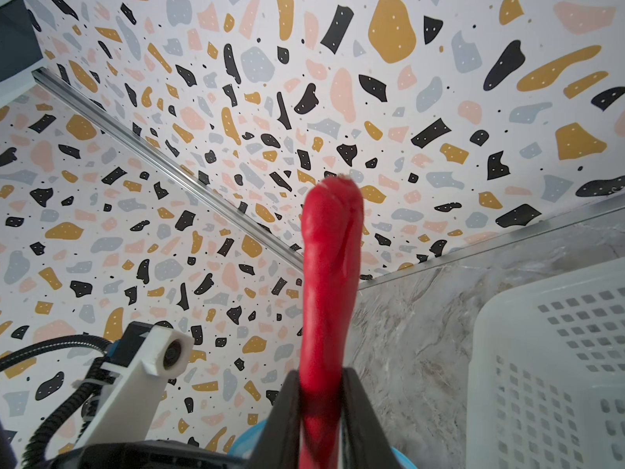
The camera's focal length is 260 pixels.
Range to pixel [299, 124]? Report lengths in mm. Roughly 472 mm.
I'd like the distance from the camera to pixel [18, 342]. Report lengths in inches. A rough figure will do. I'd estimate 21 in.
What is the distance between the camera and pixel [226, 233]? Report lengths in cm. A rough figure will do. Close to 76 cm.
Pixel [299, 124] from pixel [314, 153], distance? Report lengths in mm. Around 57 mm, point to point.
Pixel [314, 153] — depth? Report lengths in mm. Somewhere near 503 mm.
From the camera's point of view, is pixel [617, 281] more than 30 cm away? no
